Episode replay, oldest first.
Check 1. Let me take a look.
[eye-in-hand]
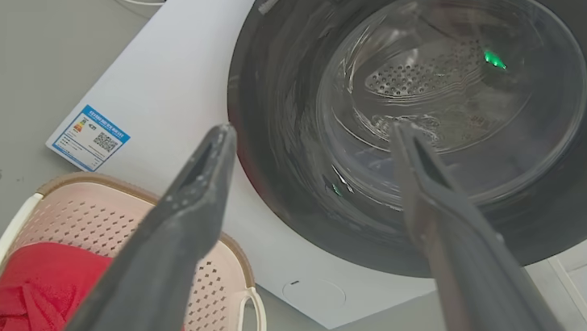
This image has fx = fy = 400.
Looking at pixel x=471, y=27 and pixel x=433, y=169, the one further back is pixel x=471, y=27.
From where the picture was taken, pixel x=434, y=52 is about 18 inches away.
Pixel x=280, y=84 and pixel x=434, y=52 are 8 inches apart.
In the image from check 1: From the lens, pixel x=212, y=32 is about 18 inches away.
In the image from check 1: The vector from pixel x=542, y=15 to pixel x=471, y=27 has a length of 3 inches.
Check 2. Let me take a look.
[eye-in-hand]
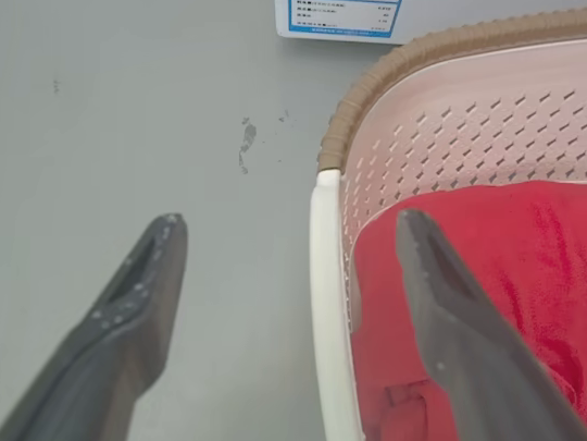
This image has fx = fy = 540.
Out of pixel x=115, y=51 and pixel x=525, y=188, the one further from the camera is pixel x=115, y=51.
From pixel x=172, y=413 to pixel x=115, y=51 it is 12 inches.
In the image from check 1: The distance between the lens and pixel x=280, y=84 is 18 inches.
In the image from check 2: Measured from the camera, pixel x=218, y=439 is 15 inches away.
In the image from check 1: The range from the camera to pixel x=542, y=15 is 15 inches.
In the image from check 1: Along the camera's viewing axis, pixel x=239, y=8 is 17 inches out.
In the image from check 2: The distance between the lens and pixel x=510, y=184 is 14 inches.
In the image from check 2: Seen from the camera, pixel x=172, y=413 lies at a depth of 15 inches.
